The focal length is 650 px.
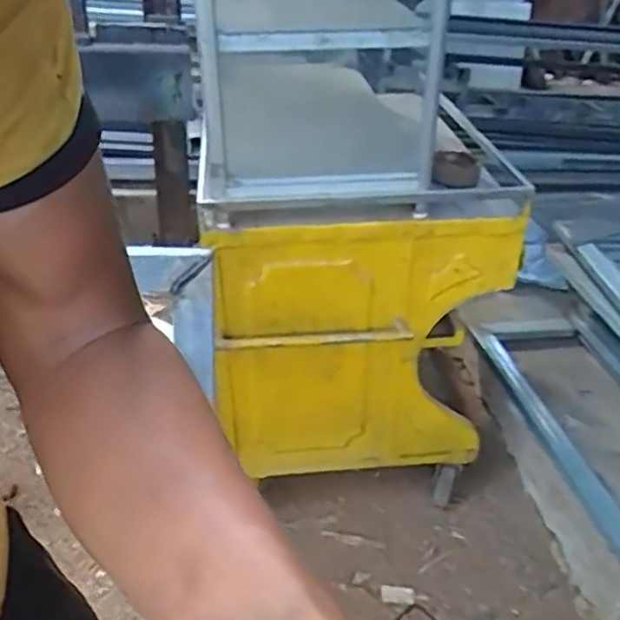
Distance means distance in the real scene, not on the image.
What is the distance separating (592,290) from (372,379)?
803 mm

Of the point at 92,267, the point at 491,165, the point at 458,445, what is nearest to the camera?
the point at 92,267

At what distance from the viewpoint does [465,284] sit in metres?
1.286

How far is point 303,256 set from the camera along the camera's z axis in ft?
3.938

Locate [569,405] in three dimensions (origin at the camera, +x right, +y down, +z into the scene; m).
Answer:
(0.698, 0.258, 1.738)

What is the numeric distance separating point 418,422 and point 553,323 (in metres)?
0.773

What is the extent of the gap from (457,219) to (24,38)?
3.509 feet

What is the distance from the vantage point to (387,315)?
4.131ft

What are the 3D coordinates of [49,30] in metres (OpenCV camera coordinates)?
(-0.103, -0.111, 0.256)

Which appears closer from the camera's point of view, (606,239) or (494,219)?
(494,219)

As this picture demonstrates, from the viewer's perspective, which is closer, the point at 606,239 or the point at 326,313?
the point at 326,313

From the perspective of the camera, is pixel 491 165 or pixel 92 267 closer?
pixel 92 267

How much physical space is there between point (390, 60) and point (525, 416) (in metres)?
1.658

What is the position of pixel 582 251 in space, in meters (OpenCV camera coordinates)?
(0.770, -0.166, 1.827)

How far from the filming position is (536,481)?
1588 millimetres

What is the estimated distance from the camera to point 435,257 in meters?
1.243

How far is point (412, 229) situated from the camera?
1.225 meters

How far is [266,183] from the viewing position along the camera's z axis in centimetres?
114.7

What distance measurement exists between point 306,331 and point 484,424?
2.625ft

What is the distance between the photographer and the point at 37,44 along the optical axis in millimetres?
252

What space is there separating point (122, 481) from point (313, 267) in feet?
3.140

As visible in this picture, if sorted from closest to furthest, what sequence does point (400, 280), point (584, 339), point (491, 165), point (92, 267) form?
point (92, 267) → point (400, 280) → point (491, 165) → point (584, 339)

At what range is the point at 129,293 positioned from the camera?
1.100 feet
